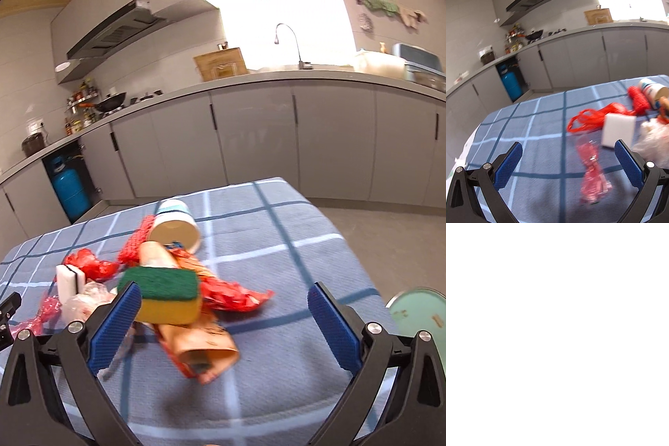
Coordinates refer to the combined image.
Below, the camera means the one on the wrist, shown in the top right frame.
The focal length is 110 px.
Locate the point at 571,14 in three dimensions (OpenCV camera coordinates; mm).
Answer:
(168, -1453, 1228)

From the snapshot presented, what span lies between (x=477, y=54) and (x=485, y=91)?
0.865 metres

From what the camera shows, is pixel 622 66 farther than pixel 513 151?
Yes

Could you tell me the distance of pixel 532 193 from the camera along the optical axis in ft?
0.539

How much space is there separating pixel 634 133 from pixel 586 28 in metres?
1.102

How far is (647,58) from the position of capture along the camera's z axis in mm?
738

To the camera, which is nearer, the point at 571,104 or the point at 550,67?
the point at 571,104

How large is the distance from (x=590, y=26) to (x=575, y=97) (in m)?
0.933

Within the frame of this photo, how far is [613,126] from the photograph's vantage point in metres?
0.173

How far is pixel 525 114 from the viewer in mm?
389

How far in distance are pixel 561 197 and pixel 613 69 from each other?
119.1 cm

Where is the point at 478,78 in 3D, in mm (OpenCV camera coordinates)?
(-968, -392, 1088)

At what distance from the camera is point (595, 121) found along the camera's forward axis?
0.744ft

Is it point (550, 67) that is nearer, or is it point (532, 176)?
point (532, 176)

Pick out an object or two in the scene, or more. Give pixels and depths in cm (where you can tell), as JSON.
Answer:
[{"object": "white block", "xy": [619, 132], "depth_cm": 16.6}, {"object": "red net", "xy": [598, 118]}, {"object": "crumpled clear bag", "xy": [659, 143]}, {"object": "pink wrapper", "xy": [592, 173]}, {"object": "checked cloth", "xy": [539, 129], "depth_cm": 30.6}, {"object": "tipped cup", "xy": [654, 93], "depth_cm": 19.8}]

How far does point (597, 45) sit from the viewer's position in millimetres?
946

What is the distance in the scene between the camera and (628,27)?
2.178 feet

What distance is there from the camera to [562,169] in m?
0.191
